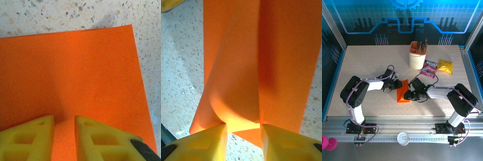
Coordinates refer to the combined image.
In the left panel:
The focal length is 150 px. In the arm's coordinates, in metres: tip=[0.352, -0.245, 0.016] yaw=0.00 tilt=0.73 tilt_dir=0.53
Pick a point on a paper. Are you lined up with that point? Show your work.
Paper: pixel (61, 76)
Where the gripper would land if it went straight down: (62, 122)
Offset right in the picture: about 0.000 m
Offset up in the picture: about 0.029 m
Picture right, in the arm's axes = (cos(yaw), sin(yaw)) = (cos(0.00), sin(0.00)) = (1.000, 0.000)
Picture up, in the arm's axes = (-sin(yaw), cos(yaw)) = (0.000, 1.000)
Move = offset right * picture right + offset up * picture up = 0.000 * (1.000, 0.000) + 0.029 * (0.000, 1.000) = (0.000, 0.029) m
New position = tip + move = (0.352, -0.245) + (0.000, 0.029) = (0.352, -0.216) m
Distance to move = sqrt(0.000^2 + 0.029^2) = 0.029 m
Lined up (within 0.02 m)? 0.029 >= 0.02, so no
